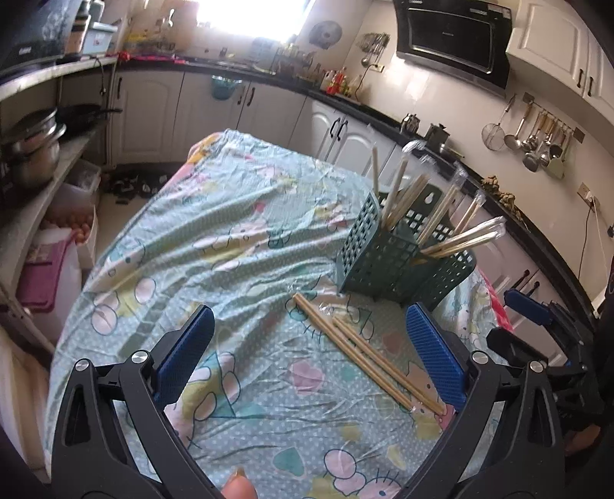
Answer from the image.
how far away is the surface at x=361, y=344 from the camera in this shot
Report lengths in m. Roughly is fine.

0.25 m.

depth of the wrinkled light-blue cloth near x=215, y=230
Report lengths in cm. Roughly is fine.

30 cm.

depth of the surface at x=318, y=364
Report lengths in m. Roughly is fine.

0.21 m.

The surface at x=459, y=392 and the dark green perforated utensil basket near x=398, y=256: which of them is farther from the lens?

The dark green perforated utensil basket near x=398, y=256.

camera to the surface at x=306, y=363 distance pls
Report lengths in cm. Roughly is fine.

21 cm.

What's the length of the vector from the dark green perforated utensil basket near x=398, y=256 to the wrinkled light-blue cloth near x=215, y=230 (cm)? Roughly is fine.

24 cm.

